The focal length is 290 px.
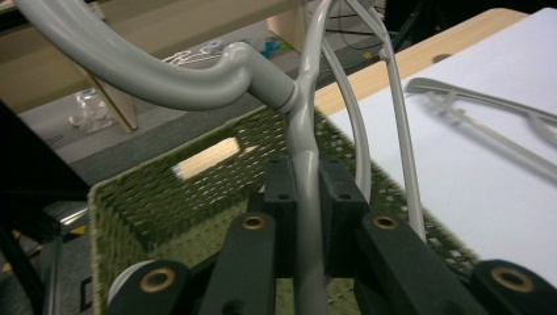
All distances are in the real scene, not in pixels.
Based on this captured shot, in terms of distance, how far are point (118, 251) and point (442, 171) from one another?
39.6cm

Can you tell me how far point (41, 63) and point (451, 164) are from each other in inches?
64.88

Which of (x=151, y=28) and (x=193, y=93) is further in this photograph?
(x=151, y=28)

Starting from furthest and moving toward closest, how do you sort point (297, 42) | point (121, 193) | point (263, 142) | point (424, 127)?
point (297, 42)
point (424, 127)
point (263, 142)
point (121, 193)

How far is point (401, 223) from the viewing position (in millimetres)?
72

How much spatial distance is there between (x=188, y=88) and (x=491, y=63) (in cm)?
59.7

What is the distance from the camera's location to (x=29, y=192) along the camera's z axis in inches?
43.43

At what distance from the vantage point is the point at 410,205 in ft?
0.608

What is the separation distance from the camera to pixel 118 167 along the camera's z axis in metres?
1.520

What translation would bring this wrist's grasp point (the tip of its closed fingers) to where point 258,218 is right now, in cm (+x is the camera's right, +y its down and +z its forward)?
(-1.5, 0.8, -4.0)

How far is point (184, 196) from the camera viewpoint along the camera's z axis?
1.184ft

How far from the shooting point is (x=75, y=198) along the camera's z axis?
1.211 m

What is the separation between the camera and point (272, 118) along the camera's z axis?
35.1 cm

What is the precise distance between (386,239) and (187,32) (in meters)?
1.642

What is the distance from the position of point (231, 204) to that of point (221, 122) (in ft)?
4.177

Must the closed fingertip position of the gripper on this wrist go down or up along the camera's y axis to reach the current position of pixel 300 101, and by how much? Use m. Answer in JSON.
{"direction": "up", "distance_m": 0.030}

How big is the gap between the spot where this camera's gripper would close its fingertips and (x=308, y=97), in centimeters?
3.2

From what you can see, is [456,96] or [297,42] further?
[297,42]

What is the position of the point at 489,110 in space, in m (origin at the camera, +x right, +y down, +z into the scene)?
(0.318, -0.071, 0.427)

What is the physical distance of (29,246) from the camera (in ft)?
4.100

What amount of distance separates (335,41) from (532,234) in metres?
1.789

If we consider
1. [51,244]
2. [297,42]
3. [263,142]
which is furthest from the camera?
[297,42]

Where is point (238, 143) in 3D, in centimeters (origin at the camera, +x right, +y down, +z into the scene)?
(-4.9, -1.7, 34.9)

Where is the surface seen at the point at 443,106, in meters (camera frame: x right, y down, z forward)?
(0.249, -0.077, 0.428)

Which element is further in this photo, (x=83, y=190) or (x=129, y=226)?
(x=83, y=190)

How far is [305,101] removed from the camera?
114 mm

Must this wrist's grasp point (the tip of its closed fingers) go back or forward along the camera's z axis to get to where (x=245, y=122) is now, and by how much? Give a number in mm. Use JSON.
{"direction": "forward", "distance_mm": 223}
